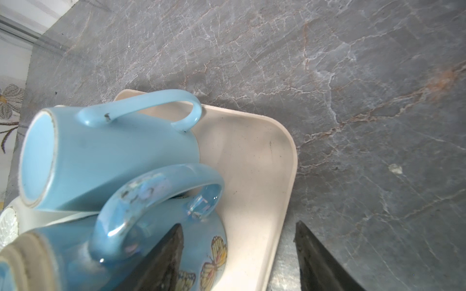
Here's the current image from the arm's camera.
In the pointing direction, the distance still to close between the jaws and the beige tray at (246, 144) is 7.5 cm.
